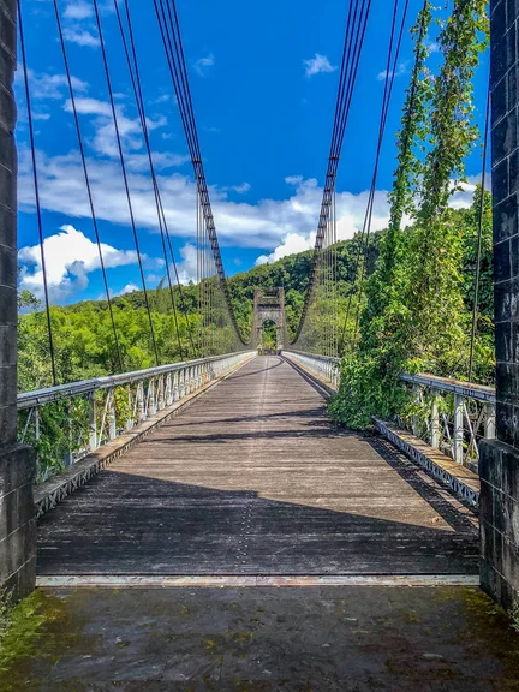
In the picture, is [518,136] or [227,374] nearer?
[518,136]

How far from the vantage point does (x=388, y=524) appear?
3.55 m

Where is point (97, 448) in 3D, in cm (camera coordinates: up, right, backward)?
(-99, -156, -559)

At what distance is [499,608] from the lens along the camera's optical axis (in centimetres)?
237

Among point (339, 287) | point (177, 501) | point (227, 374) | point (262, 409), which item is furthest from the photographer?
point (339, 287)

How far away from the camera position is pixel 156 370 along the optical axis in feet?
27.4

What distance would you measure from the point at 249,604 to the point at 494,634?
0.96 m

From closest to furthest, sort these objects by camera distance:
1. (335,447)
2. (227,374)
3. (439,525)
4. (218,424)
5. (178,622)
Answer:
(178,622), (439,525), (335,447), (218,424), (227,374)

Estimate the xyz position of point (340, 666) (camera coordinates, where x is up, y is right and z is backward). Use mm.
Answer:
(-1083, 274, -1967)

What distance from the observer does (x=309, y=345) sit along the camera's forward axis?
33538 mm

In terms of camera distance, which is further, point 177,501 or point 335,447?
point 335,447

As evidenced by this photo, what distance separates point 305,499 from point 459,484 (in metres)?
1.08

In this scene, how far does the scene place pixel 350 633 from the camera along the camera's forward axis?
2.19 m

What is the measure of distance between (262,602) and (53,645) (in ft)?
2.75

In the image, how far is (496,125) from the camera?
2.52 m

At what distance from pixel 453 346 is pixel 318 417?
2608mm

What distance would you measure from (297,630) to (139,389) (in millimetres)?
5700

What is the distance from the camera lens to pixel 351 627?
7.32 ft

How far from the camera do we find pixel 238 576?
2.77 m

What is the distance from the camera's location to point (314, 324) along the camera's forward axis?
88.3ft

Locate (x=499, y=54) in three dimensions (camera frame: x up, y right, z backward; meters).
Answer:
(1.25, 1.03, -2.48)

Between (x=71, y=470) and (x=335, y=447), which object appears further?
(x=335, y=447)

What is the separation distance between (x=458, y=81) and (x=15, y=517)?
6.41 metres
